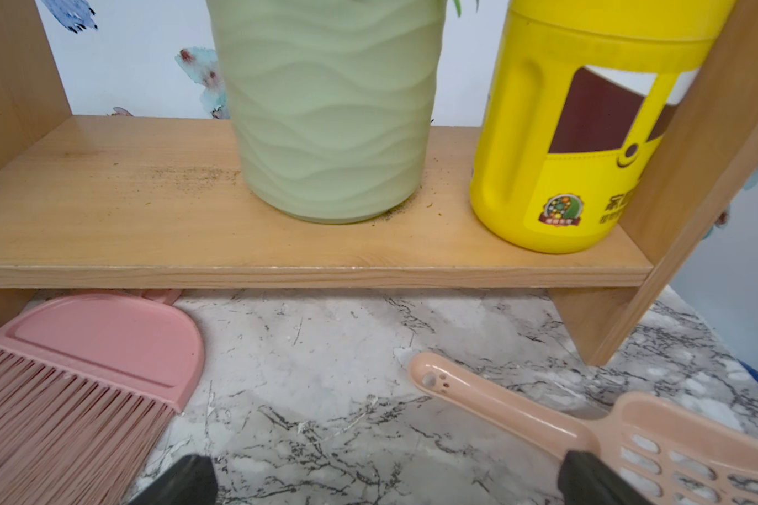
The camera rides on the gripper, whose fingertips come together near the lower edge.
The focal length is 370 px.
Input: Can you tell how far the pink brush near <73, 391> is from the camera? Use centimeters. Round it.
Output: About 19 centimetres
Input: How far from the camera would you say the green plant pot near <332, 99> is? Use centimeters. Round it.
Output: About 14 centimetres
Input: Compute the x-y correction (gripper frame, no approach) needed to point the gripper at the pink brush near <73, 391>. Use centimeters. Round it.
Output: Left: 15 centimetres; down: 5 centimetres
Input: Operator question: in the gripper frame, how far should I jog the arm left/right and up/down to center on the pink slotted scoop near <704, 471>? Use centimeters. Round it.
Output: Right: 16 centimetres; down: 8 centimetres
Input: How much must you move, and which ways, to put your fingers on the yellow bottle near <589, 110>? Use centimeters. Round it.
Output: Right: 8 centimetres; up: 8 centimetres; forward: 8 centimetres
